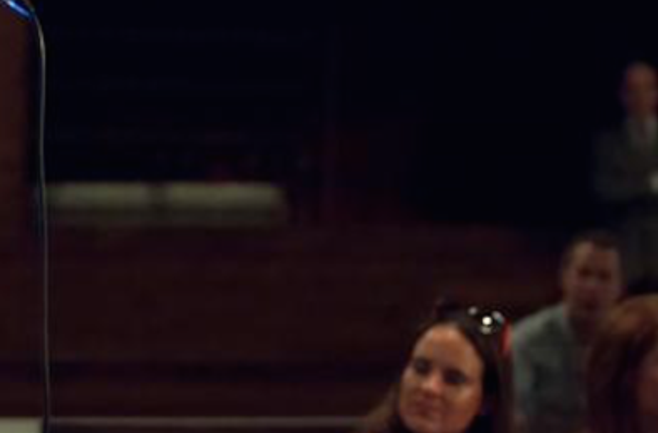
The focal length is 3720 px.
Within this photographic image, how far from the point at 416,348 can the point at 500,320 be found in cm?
18

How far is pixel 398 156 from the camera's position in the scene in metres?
13.8

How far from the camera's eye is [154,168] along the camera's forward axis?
13287 millimetres

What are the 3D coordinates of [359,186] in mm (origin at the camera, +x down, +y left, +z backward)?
(-111, -114, -13744)

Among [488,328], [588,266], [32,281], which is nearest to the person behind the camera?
[488,328]

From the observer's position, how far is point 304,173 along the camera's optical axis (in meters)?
13.7

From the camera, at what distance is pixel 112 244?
12063 millimetres

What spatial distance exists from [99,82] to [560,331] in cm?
441

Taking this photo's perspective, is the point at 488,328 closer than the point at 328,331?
Yes

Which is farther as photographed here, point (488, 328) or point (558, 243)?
point (558, 243)

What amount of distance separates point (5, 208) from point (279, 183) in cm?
181

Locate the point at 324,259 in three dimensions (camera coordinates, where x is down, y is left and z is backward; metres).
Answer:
(0.14, 0.01, -12.29)

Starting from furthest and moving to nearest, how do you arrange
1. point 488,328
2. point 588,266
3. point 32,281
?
point 32,281 > point 588,266 > point 488,328

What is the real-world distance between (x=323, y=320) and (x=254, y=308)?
23cm

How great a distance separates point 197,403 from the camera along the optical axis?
12.2 metres

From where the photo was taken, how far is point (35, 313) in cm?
1186

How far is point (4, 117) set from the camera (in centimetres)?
1201

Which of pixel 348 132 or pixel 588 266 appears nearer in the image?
pixel 588 266

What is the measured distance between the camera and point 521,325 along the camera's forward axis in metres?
9.41

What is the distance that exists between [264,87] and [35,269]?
72.4 inches

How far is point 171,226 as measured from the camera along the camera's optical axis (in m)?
12.3

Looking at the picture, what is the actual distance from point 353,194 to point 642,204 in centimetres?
173

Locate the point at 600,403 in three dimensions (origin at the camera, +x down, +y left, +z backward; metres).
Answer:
(0.31, -0.45, -6.20)
